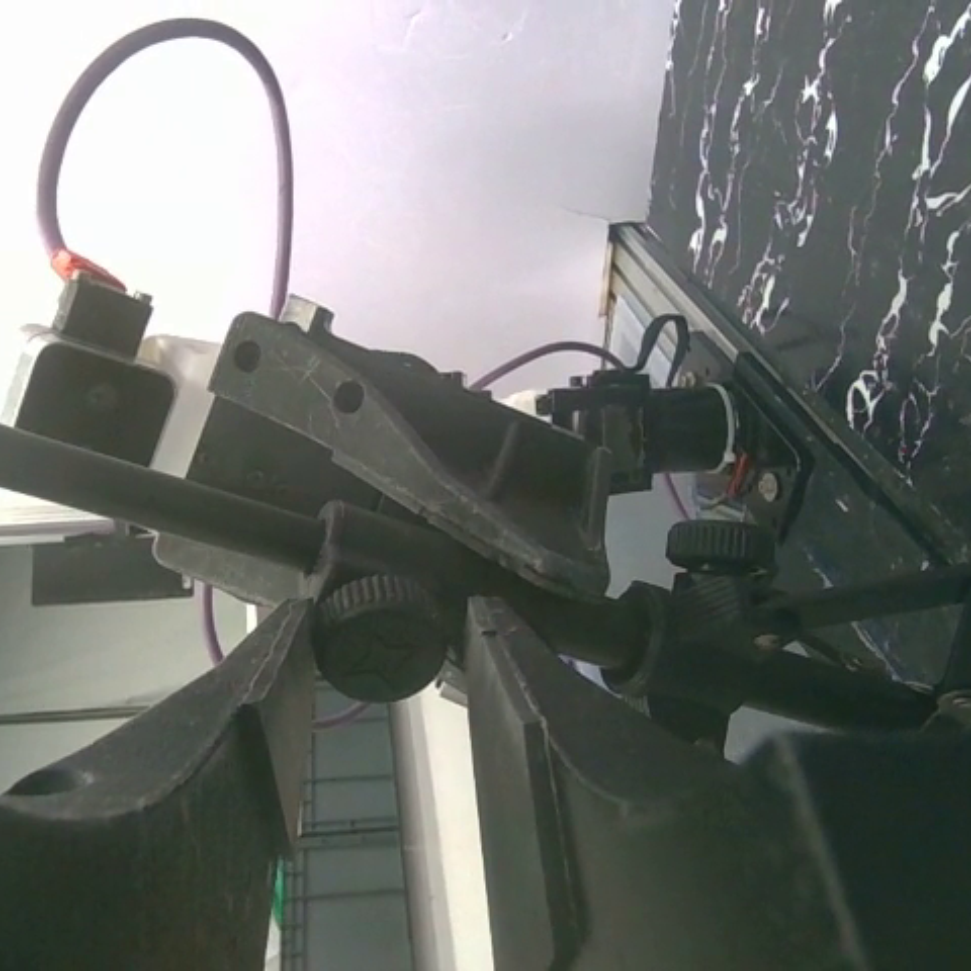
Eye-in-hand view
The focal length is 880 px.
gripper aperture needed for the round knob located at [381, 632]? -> Around 0.9 inches across.
